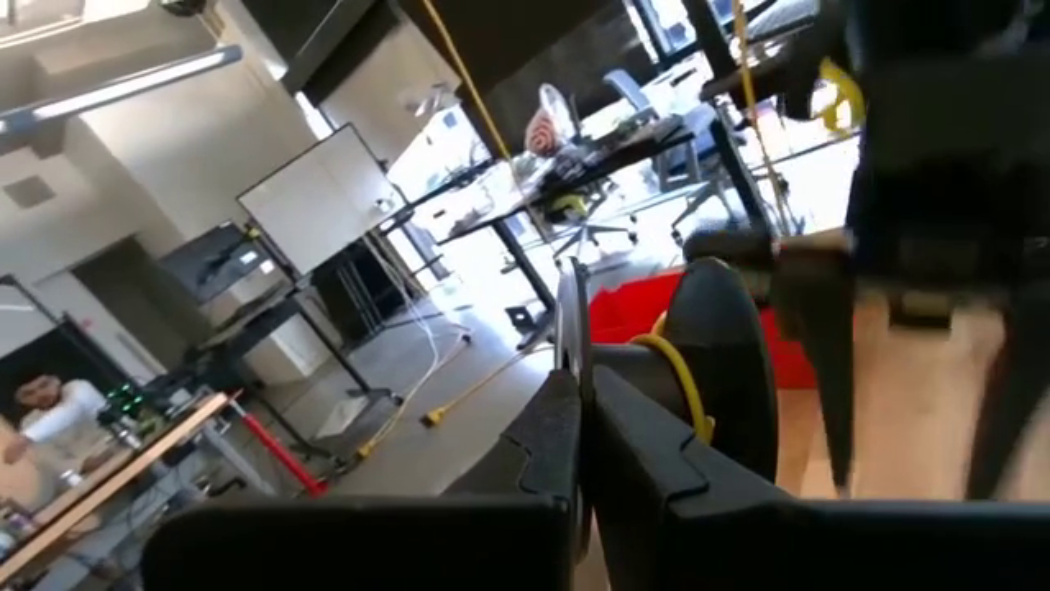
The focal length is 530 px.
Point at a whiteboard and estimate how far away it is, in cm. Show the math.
Position in the image: (312, 204)
Opposite edges: (292, 159), (350, 242)
Apparent size = √((350 − 292)² + (242 − 159)²) = 101 px
Actual size ≈ 74.0 cm
Distance from the camera = focal length × actual size ÷ apparent size = 530 × 74.0 ÷ 101 = 388.3 cm
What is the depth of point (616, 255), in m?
3.555
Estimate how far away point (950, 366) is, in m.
0.454
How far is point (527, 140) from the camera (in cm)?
368.7
